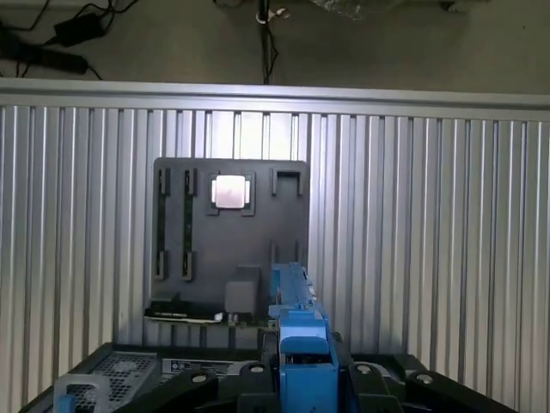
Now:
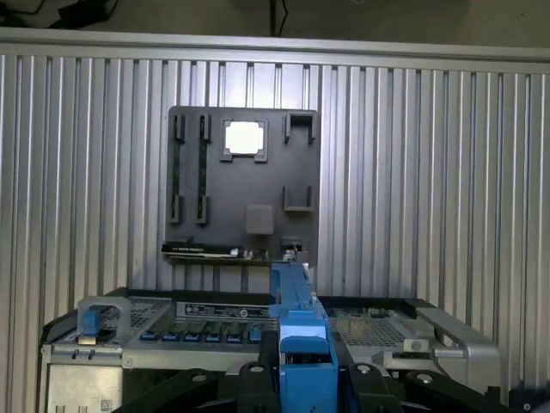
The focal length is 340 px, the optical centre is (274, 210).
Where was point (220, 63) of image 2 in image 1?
[206, 112]
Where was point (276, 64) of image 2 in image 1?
[263, 113]
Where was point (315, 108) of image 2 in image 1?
[304, 159]
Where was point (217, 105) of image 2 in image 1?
[204, 156]
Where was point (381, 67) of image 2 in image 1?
[373, 115]
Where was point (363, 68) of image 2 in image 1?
[354, 116]
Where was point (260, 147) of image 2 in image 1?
[247, 201]
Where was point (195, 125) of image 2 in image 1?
[180, 178]
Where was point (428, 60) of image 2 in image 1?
[421, 108]
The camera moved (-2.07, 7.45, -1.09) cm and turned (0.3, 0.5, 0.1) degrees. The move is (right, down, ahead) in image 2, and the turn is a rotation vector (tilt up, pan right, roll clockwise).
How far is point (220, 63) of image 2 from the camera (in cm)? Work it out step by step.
In image 1: (206, 112)
Lens distortion: small
Corrected for the turn = (206, 112) rotated by (-0.3, -0.5, -0.1) degrees = (203, 114)
Shift in y = 114 - 63 = 51 px
Pixels from centre = 114 - 210 = -96 px
Depth = (focal length * move down - pixels from centre * move ahead) / shift = (340 * 7.45 - (-96) * (-1.09)) / 51 = (2533 - 104.64) / 51 = 2428.36 / 51 = 47.6 cm
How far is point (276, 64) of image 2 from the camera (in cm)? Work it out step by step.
In image 1: (263, 113)
Lens distortion: small
Corrected for the turn = (263, 113) rotated by (-0.3, -0.5, -0.1) degrees = (260, 115)
Shift in y = 115 - 64 = 51 px
Pixels from centre = 115 - 210 = -95 px
Depth = (focal length * move down - pixels from centre * move ahead) / shift = (340 * 7.45 - (-95) * (-1.09)) / 51 = (2533 - 103.55) / 51 = 2429.45 / 51 = 47.6 cm
